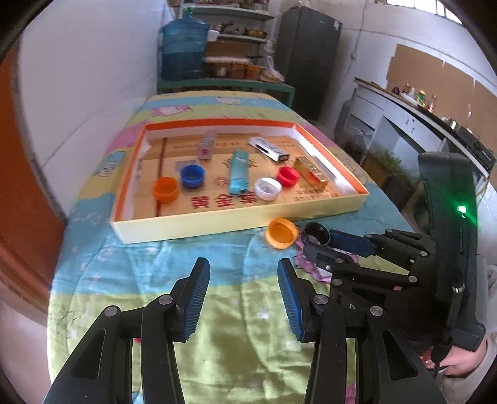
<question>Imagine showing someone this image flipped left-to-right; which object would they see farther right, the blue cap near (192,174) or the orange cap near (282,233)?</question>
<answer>the blue cap</answer>
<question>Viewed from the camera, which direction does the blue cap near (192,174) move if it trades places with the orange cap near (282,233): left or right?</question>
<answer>right</answer>
